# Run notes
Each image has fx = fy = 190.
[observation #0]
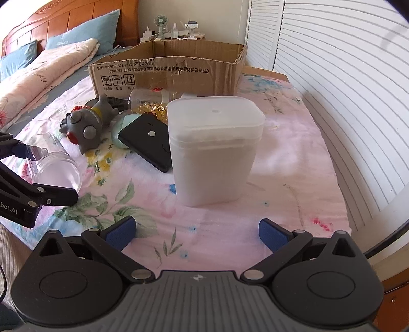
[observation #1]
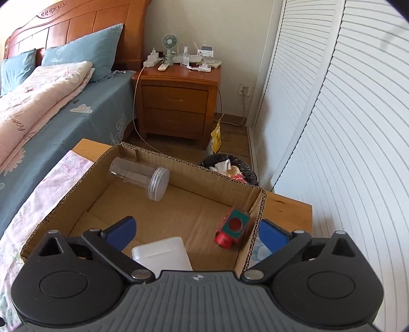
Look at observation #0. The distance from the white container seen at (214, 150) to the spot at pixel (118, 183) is 11.3cm.
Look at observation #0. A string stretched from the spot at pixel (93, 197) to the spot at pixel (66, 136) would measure 14.6cm.
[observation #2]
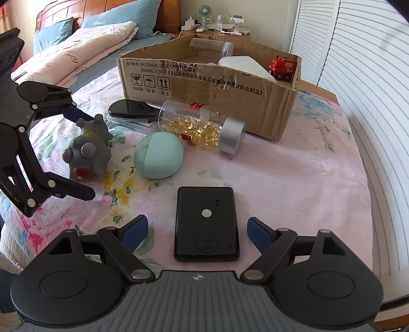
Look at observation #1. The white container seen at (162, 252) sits 19.9cm from the camera.
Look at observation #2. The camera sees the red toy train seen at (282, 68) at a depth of 31.1cm.
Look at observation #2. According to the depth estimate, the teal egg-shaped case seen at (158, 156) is 18.0cm from the camera.
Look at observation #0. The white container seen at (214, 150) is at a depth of 12.1cm.
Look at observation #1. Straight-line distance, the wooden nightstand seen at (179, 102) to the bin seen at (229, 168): 49.8cm.
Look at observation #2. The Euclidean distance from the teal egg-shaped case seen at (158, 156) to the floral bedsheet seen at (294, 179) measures 14.6cm.
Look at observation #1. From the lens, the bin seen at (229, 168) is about 78.9cm away.
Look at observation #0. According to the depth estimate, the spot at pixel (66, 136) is 23.7cm from the camera.
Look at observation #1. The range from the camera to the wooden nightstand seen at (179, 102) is 101.1cm.
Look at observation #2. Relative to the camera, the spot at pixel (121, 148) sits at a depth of 21.6cm.
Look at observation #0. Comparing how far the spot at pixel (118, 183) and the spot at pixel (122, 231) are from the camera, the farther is the spot at pixel (118, 183).
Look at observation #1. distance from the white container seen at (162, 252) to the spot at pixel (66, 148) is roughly 59.7cm
